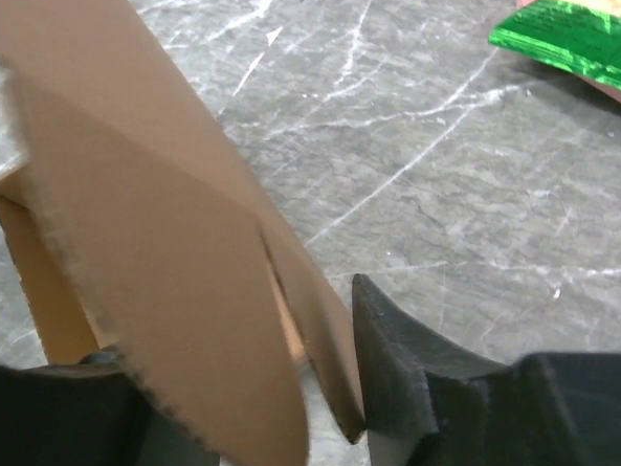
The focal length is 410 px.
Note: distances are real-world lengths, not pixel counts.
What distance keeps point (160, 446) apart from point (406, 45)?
0.424 metres

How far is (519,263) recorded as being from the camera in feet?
1.048

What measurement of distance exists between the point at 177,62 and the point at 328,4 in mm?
175

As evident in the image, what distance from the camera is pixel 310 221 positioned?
14.00 inches

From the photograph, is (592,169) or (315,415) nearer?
(315,415)

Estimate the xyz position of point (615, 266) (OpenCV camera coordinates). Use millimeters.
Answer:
(232, 25, 309)

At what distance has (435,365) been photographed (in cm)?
6.9

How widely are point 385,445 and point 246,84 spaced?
397mm

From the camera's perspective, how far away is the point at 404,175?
0.359 m

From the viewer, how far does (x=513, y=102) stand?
37.0 cm

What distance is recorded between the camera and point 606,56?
0.982 ft

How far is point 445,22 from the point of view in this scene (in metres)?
0.413

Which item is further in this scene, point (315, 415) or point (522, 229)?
point (522, 229)

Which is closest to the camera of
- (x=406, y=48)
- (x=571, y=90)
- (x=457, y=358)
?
(x=457, y=358)

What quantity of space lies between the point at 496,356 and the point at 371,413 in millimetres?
234

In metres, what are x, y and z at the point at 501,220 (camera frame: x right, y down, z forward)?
(0.155, -0.010, 0.333)

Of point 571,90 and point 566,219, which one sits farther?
point 571,90

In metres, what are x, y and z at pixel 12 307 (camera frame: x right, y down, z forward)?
(-0.268, 0.067, 0.366)

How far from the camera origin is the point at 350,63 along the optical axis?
41.1 cm

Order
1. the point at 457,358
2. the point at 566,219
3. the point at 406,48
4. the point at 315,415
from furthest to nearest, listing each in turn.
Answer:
1. the point at 406,48
2. the point at 566,219
3. the point at 315,415
4. the point at 457,358

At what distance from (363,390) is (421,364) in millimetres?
51

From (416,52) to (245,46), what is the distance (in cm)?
17.8

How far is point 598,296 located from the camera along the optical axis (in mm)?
303
